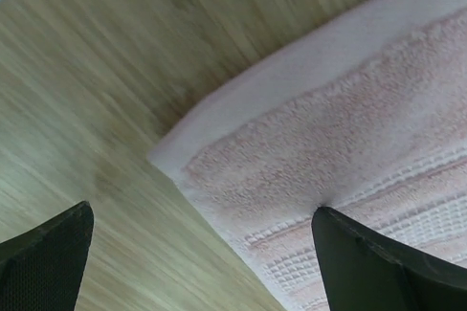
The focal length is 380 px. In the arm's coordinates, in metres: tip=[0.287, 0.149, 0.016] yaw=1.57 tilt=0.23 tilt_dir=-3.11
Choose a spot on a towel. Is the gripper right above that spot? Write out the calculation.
Towel: pixel (382, 119)
Where the gripper would land: (206, 202)
Error right in the image: about 0.061 m
Error up in the image: about 0.041 m
Image right, in the arm's axes = (cos(yaw), sin(yaw)) = (cos(1.57), sin(1.57)) = (0.001, 1.000)
Image up, in the arm's axes = (-sin(yaw), cos(yaw)) = (-1.000, 0.001)
Move = error right * image right + error up * image up = 0.061 * (0.001, 1.000) + 0.041 * (-1.000, 0.001) = (-0.041, 0.061) m
Target = tip + move = (0.287, 0.149) + (-0.041, 0.061) = (0.246, 0.210) m
Length of the move = sqrt((-0.041)^2 + 0.061^2) = 0.073 m
Lined up (within 0.02 m)? 0.073 >= 0.02, so no
